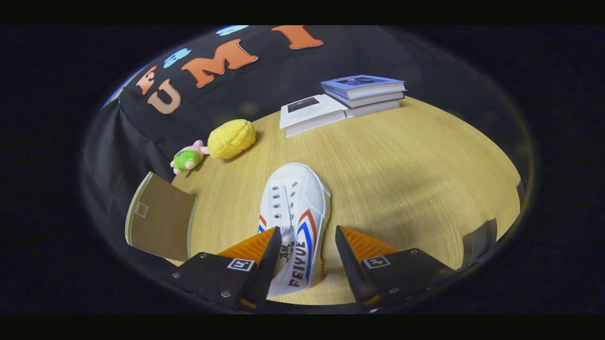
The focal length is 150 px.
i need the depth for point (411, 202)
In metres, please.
In camera coordinates, point (411, 202) has a depth of 0.143 metres.
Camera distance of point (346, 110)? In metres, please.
The z-distance from the camera to point (346, 110) is 0.308 metres.
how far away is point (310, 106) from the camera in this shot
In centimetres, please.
The estimated depth of point (310, 106) from the camera is 38.0 centimetres.
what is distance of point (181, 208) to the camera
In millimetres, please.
Point (181, 208) sits 270 millimetres from the camera.
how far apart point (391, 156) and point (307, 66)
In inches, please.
The straight-line distance between point (391, 156) and point (307, 66) is 23.4 inches.
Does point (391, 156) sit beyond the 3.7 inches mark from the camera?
yes
